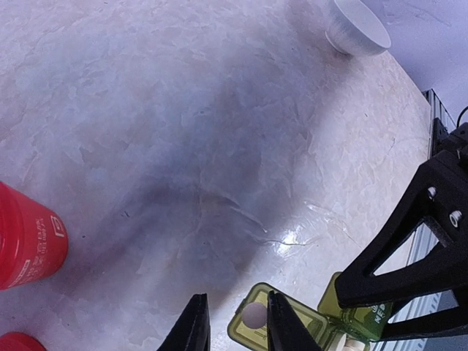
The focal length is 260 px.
Am I supposed to move up or down in my camera frame to point at the red bottle at pixel (33, 233)? Answer in a sentence. Judging by the wrist camera, the tool tip reaches alignment with the red bottle at pixel (33, 233) by moving up.
How far is it from the fingertips to the white bowl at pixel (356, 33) in cm? Answer in a sentence. The gap from the gripper tips to the white bowl is around 34.2 cm.
Project the fingertip-to-red bottle at pixel (33, 233) vector onto the approach axis: how long is it in cm? Answer in a sentence. In the pointing direction, the distance still to close between the jaws and the red bottle at pixel (33, 233) is 0.9 cm.
Where does the red bottle at pixel (33, 233) sit laterally compared with the fingertips in cm? Answer in a sentence. To line the gripper up with the red bottle at pixel (33, 233), it needs to move 9.4 cm to the left.
